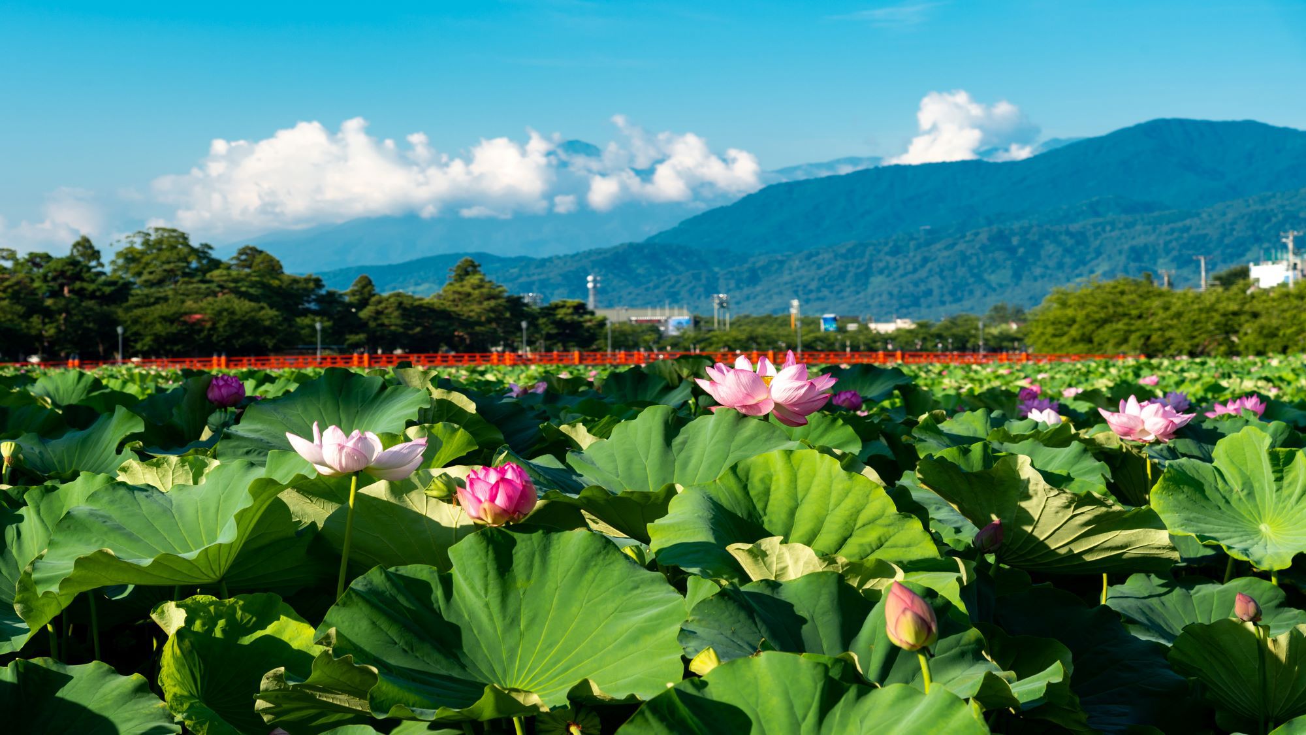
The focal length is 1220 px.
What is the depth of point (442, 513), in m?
1.827
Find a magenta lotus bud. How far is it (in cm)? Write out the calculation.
Location: (497, 494)
Opposite edges: (458, 498), (534, 490)
Span in pixels = √((534 - 458)² + (498 - 490)²) = 76 px
True span ≈ 10.8 cm
Depth = focal length · true span / span in pixels = 1220 · 10.8 / 76 = 173.4 cm
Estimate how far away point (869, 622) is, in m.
1.558
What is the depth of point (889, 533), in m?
1.821
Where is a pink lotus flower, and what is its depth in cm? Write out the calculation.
Location: (768, 389)
Opposite edges: (695, 381), (828, 396)
Span in pixels = √((828 - 695)² + (396 - 381)²) = 134 px
True span ≈ 26.0 cm
Depth = focal length · true span / span in pixels = 1220 · 26.0 / 134 = 236.7 cm
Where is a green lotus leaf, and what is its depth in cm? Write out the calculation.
Location: (509, 628)
Opposite edges: (326, 638), (684, 612)
Span in pixels = √((684 - 326)² + (638 - 612)²) = 359 px
True span ≈ 46.4 cm
Depth = focal length · true span / span in pixels = 1220 · 46.4 / 359 = 157.7 cm
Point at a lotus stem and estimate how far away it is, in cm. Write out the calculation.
Location: (346, 536)
Opposite edges: (338, 599), (355, 472)
Span in pixels = √((355 - 338)² + (599 - 472)²) = 128 px
True span ≈ 18.6 cm
Depth = focal length · true span / span in pixels = 1220 · 18.6 / 128 = 177.3 cm
